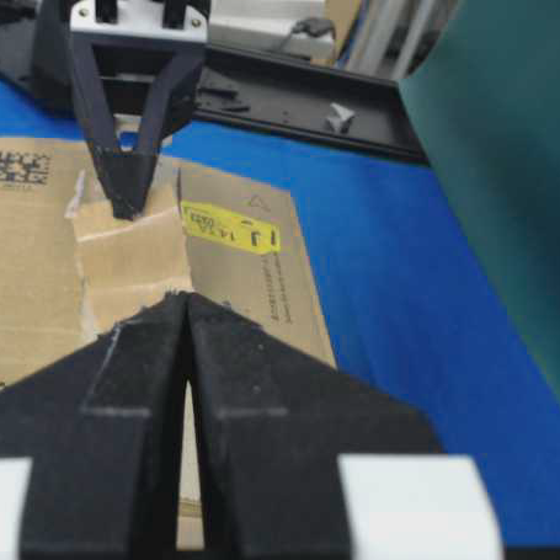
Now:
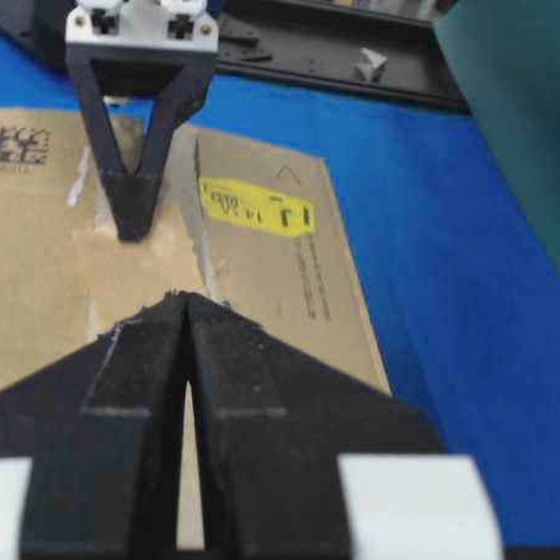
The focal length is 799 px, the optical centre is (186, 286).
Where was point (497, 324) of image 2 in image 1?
[446, 348]
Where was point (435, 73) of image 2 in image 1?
[399, 128]
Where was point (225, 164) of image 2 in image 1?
[204, 190]
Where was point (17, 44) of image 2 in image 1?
[16, 87]
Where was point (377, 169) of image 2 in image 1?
[342, 210]
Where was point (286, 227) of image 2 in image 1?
[255, 245]
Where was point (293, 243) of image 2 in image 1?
[261, 259]
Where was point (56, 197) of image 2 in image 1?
[55, 211]
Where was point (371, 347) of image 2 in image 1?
[325, 346]
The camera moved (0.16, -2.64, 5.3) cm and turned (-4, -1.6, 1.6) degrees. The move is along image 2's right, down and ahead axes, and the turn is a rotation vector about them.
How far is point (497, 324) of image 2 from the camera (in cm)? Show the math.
In image 1: (446, 348)
Lens distortion: small
Without the rotation = (446, 348) rotated by (4, 1.6, -1.6) degrees = (471, 285)
Disparity in y = 285 - 324 = -39 px
Pixels from centre = 285 - 286 = -1 px
Depth = (focal length × move down - pixels from centre × move ahead) / disparity = (799 × (-2.64) - (-1) × 5.3) / (-39) = (-2109.36 - (-5.3)) / (-39) = -2104.06 / (-39) = 54.0 cm
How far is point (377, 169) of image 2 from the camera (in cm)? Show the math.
In image 1: (342, 210)
Lens distortion: small
Without the rotation = (342, 210) rotated by (4, 1.6, -1.6) degrees = (364, 148)
Disparity in y = 148 - 169 = -21 px
Pixels from centre = 148 - 286 = -138 px
Depth = (focal length × move down - pixels from centre × move ahead) / disparity = (799 × (-2.64) - (-138) × 5.3) / (-21) = (-2109.36 - (-731.4)) / (-21) = -1377.96 / (-21) = 65.6 cm
